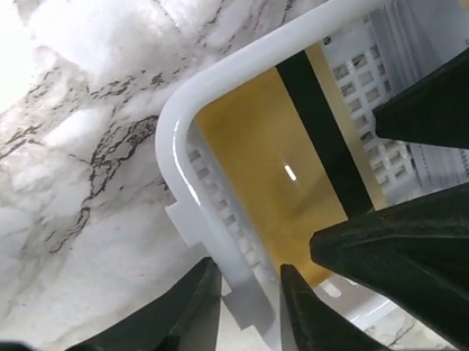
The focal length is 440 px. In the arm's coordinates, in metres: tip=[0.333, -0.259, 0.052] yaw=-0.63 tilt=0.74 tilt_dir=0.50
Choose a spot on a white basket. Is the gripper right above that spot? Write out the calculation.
White basket: pixel (209, 218)
Where the gripper would land: (246, 275)
Gap right in the image ≈ -0.014 m
Gap up in the image ≈ 0.022 m
Image right, in the arm's axes = (cos(yaw), sin(yaw)) = (cos(-0.63), sin(-0.63)) = (0.808, -0.589)
Image up, in the arm's axes = (-sin(yaw), cos(yaw)) = (0.589, 0.808)
Move = gap right * image right + gap up * image up = -0.014 * (0.808, -0.589) + 0.022 * (0.589, 0.808) = (0.002, 0.026) m
Goal = tip + move = (0.333, -0.259) + (0.002, 0.026) = (0.335, -0.233) m
Distance to move = sqrt(0.002^2 + 0.026^2) = 0.026 m
Lined up (within 0.02 m)? 0.026 >= 0.02, so no
